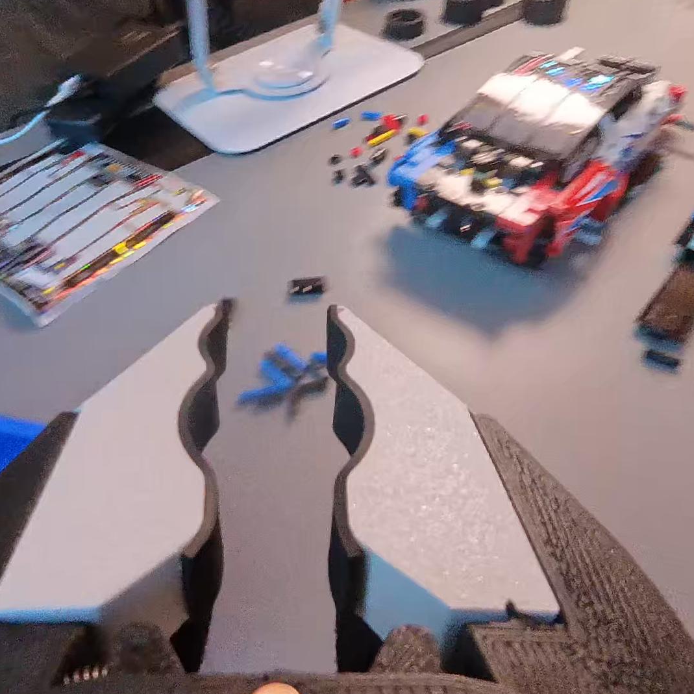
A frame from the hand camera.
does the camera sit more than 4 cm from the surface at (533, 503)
yes
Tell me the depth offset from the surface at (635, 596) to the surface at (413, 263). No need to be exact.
~28 cm
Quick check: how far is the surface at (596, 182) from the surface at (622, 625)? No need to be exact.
~30 cm
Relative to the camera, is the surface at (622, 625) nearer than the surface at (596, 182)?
yes
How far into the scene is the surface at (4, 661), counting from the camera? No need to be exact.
~5 cm
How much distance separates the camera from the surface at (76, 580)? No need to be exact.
~6 cm
